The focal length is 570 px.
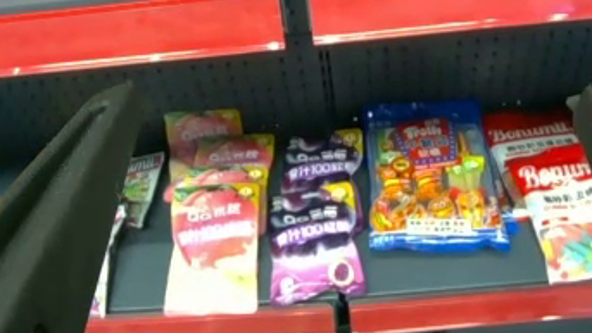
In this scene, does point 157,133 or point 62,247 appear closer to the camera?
point 62,247

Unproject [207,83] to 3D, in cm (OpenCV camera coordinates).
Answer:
(-11.9, -11.5, 77.7)

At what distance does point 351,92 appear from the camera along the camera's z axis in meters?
0.792

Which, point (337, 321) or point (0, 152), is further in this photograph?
point (0, 152)

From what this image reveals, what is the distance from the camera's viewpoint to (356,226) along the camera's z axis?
2.264 ft

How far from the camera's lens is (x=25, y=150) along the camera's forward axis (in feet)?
2.870

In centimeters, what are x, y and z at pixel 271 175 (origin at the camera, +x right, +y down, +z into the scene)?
(-3.0, 1.2, 77.5)

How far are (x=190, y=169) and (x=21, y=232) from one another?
693 millimetres

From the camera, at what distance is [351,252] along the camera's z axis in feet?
2.170

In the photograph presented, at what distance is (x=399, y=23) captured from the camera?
1.129 ft

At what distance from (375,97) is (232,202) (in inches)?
10.13

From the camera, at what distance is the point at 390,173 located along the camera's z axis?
0.708 meters

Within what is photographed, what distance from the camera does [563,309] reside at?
62.5cm

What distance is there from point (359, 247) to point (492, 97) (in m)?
0.314

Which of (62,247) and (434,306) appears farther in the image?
(434,306)

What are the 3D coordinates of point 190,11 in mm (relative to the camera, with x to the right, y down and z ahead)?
(-65, -98, 350)

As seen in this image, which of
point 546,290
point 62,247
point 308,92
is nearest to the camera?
point 62,247

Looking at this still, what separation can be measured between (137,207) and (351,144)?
29.9cm

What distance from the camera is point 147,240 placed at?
2.418 ft

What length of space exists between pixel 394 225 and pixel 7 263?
23.60 inches

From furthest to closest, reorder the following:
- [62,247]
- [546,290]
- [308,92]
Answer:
[308,92]
[546,290]
[62,247]

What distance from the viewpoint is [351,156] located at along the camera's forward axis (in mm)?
754

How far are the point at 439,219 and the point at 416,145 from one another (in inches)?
4.66
